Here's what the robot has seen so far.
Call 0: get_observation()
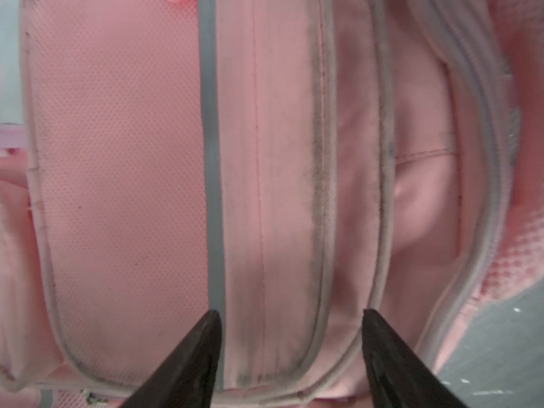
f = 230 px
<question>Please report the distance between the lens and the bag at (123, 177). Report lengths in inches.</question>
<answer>About 4.7 in.</answer>
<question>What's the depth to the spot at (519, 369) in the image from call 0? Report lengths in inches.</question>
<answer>About 5.1 in.</answer>
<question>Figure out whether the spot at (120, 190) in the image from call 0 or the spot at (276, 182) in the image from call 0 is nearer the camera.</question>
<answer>The spot at (276, 182) in the image from call 0.</answer>
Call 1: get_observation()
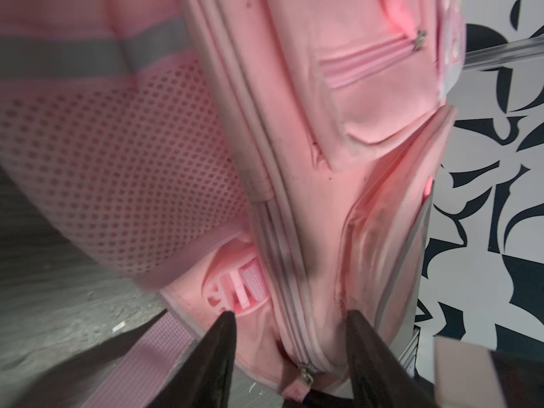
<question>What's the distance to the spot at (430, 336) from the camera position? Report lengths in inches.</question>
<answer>About 25.3 in.</answer>
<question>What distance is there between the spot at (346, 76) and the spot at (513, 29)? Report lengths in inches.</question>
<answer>About 29.2 in.</answer>
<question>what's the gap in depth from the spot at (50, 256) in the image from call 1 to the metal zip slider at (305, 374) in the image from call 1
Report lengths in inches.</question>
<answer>About 1.7 in.</answer>
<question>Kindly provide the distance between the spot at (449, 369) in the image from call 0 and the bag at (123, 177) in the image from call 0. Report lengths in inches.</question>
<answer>About 8.5 in.</answer>
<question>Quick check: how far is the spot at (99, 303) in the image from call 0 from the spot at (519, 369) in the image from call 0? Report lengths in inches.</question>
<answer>About 9.5 in.</answer>
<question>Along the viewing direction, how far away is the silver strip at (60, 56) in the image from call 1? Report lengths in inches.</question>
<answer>About 2.7 in.</answer>
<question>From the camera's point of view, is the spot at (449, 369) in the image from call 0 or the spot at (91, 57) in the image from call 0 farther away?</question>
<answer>The spot at (449, 369) in the image from call 0.</answer>
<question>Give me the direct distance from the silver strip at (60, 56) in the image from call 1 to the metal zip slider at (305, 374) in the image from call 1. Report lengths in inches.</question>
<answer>About 7.2 in.</answer>
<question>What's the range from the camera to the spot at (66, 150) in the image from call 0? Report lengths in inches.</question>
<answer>About 4.9 in.</answer>
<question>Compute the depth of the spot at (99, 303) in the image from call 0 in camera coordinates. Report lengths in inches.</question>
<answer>About 5.1 in.</answer>
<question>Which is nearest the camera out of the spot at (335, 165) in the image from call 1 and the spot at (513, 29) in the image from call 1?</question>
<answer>The spot at (335, 165) in the image from call 1.</answer>
